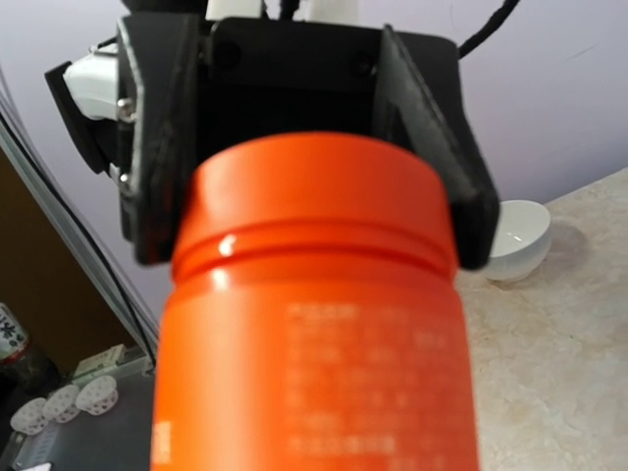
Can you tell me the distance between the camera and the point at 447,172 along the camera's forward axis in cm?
9.8

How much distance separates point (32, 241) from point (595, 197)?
0.993 m

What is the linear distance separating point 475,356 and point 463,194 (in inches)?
18.43

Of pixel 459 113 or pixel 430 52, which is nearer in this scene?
pixel 459 113

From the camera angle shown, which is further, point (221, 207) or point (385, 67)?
point (385, 67)

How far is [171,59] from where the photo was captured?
0.105 m

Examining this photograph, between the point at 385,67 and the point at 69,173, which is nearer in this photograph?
the point at 385,67

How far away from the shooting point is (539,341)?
487mm

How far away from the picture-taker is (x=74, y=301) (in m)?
0.971

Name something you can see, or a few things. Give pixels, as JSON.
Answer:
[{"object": "white bowl", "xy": [516, 240]}]

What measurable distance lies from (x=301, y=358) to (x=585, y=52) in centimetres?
76.4

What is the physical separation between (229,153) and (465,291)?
57.8 centimetres

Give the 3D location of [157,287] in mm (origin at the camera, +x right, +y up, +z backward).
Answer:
(-238, -80, -767)

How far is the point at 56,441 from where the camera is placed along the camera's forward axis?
0.695 m

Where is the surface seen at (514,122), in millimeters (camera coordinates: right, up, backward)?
(297, 164, -684)

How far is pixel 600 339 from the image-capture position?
1.485 ft

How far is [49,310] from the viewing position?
97.6cm

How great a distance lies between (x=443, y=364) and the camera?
0.065 metres
